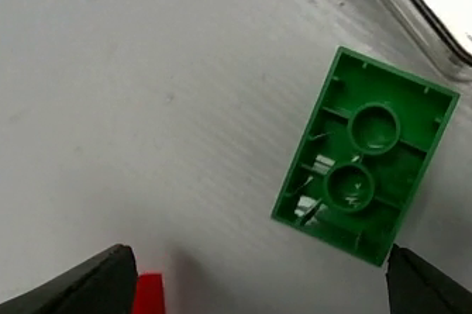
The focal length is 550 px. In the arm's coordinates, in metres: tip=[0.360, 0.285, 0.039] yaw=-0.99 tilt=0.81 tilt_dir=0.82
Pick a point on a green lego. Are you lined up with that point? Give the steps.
Green lego: pixel (378, 121)
Going straight down, the gripper lands at: (279, 246)
Error right in the picture ≈ 0.030 m
Error up in the picture ≈ 0.038 m
Picture right, in the arm's axes = (cos(yaw), sin(yaw)) = (cos(-0.99), sin(-0.99)) = (0.549, -0.836)
Picture up, in the arm's axes = (-sin(yaw), cos(yaw)) = (0.836, 0.549)
Move = error right * picture right + error up * picture up = 0.030 * (0.549, -0.836) + 0.038 * (0.836, 0.549) = (0.048, -0.004) m
Target = tip + move = (0.360, 0.285) + (0.048, -0.004) = (0.408, 0.281) m
Length of the move = sqrt(0.048^2 + (-0.004)^2) = 0.048 m
Lined up (within 0.02 m)? 0.048 >= 0.02, so no
